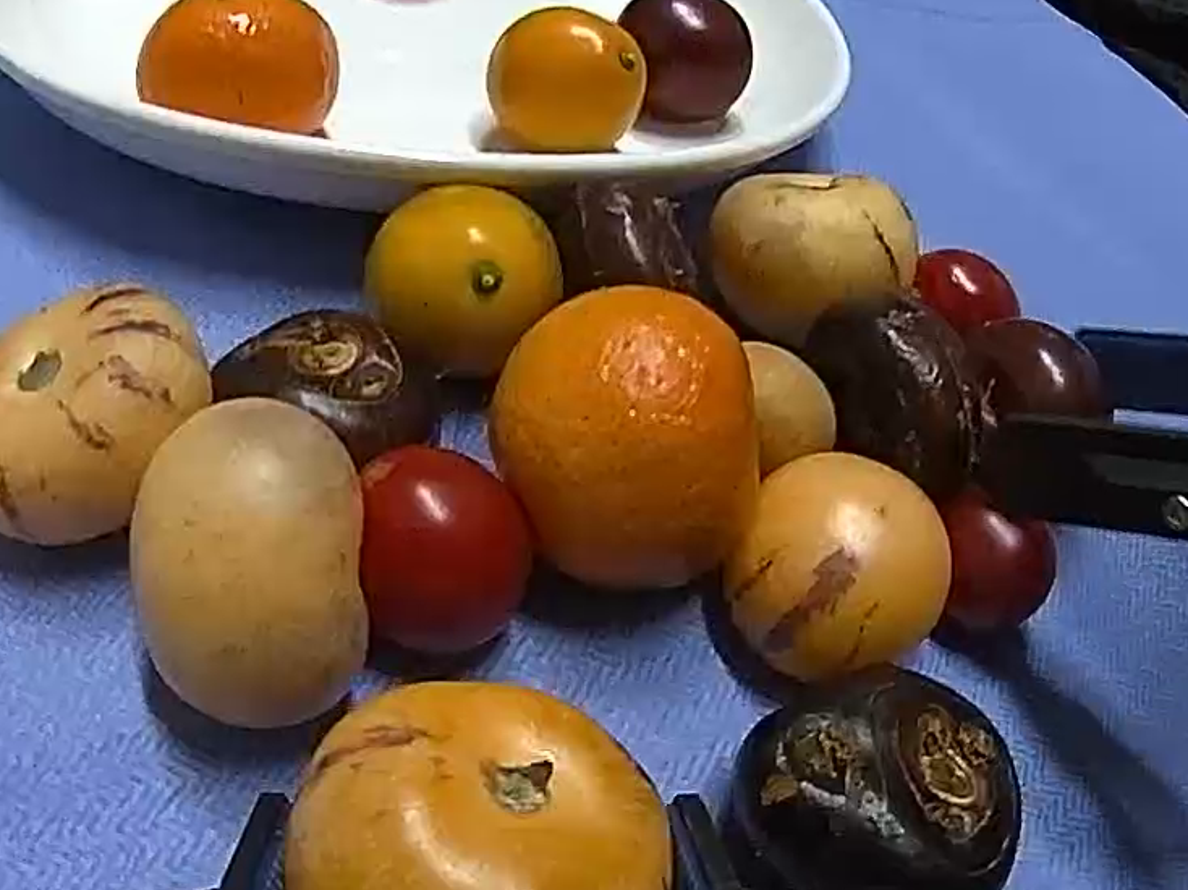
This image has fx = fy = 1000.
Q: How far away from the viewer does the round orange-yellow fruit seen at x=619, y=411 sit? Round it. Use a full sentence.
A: The range from the camera to the round orange-yellow fruit seen at x=619, y=411 is 5 in.
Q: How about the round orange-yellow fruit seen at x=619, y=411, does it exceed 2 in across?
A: No.
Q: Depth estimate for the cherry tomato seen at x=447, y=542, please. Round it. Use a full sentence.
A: Looking through the camera, the cherry tomato seen at x=447, y=542 is about 5 in away.
